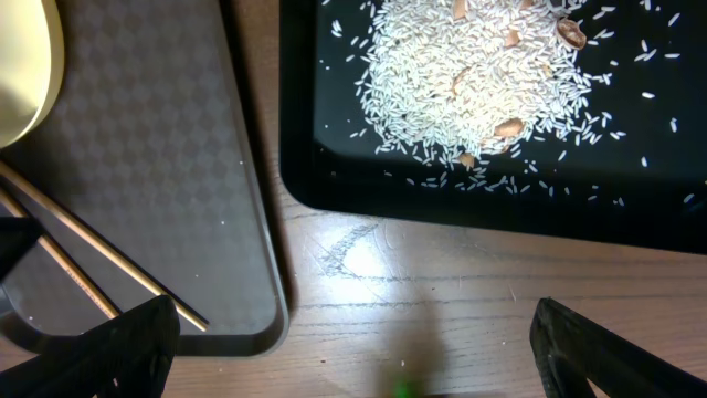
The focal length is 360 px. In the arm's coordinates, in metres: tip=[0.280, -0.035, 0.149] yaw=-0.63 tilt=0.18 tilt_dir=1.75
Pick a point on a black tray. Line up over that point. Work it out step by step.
Black tray: pixel (333, 169)
Where the gripper would land: (382, 178)
Error right in the picture ≈ -0.034 m
Error up in the picture ≈ 0.005 m
Picture right, in the arm's axes = (cos(yaw), sin(yaw)) = (cos(-0.63), sin(-0.63)) = (0.808, -0.589)
Picture up, in the arm's axes = (-sin(yaw), cos(yaw)) = (0.589, 0.808)
Move = error right × picture right + error up × picture up = -0.034 × (0.808, -0.589) + 0.005 × (0.589, 0.808) = (-0.025, 0.024) m
Target = tip + move = (0.280, -0.035) + (-0.025, 0.024) = (0.255, -0.011) m
Distance to move = √((-0.025)² + 0.024²) = 0.035 m
Lined up to begin with (within 0.02 m)? 0.035 ≥ 0.02, so no
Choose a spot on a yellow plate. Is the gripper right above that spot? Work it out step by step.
Yellow plate: pixel (30, 23)
Where the gripper would land: (382, 178)
Error right in the picture ≈ -0.243 m
Error up in the picture ≈ 0.101 m
Picture right, in the arm's axes = (cos(yaw), sin(yaw)) = (cos(-0.63), sin(-0.63)) = (0.808, -0.589)
Picture up, in the arm's axes = (-sin(yaw), cos(yaw)) = (0.589, 0.808)
Move = error right × picture right + error up × picture up = -0.243 × (0.808, -0.589) + 0.101 × (0.589, 0.808) = (-0.137, 0.225) m
Target = tip + move = (0.280, -0.035) + (-0.137, 0.225) = (0.143, 0.190) m
Distance to move = √((-0.137)² + 0.225²) = 0.263 m
Lined up (within 0.02 m)? 0.263 ≥ 0.02, so no
